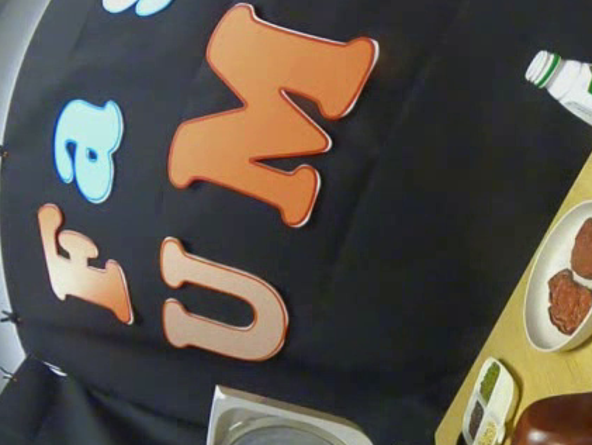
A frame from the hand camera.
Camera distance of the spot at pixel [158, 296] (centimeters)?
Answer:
Approximately 100.7cm.
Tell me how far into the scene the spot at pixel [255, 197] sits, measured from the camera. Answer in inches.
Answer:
33.0in or so.
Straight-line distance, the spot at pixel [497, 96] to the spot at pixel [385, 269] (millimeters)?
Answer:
Approximately 394mm.
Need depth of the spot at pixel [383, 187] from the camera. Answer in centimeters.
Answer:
Approximately 75.9cm.
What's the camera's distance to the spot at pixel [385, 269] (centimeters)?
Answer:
Its depth is about 81.4cm.
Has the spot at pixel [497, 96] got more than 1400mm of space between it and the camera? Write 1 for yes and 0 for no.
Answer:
0
